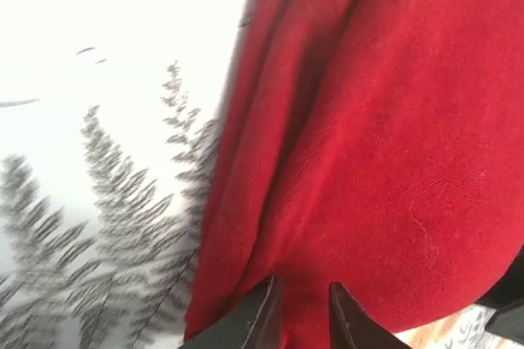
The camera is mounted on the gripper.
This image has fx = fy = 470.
If I'm looking through this camera, how far away is the red cloth at (428, 83)? No need to be exact.
Answer:
15 centimetres
For the next grasp on the red cloth at (428, 83), shift left or shift right?
Answer:
right
